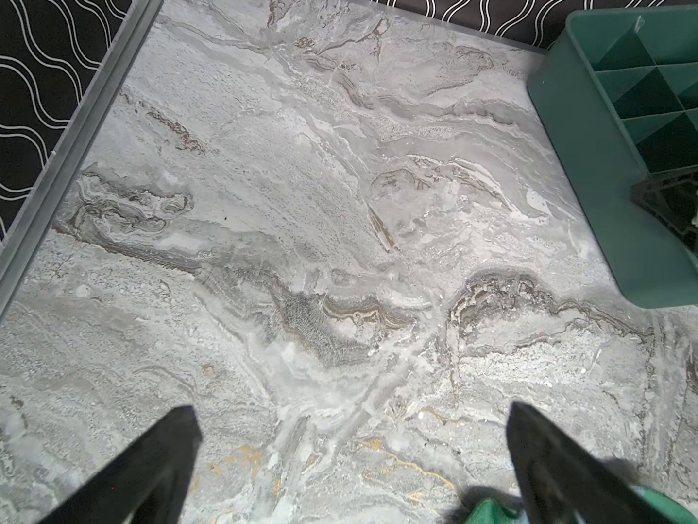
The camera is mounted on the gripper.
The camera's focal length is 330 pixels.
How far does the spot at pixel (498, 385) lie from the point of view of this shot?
301 millimeters.
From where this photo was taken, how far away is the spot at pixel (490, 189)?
358 millimeters.
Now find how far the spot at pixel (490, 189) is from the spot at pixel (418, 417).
234 millimeters.
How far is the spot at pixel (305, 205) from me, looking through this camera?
324 millimeters.
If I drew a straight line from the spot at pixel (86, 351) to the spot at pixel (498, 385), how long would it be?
346 millimeters.
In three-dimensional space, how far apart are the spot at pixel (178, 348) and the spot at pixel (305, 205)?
160 millimeters.
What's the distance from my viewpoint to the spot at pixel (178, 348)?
275 millimeters.
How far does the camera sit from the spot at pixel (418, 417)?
285 millimeters.
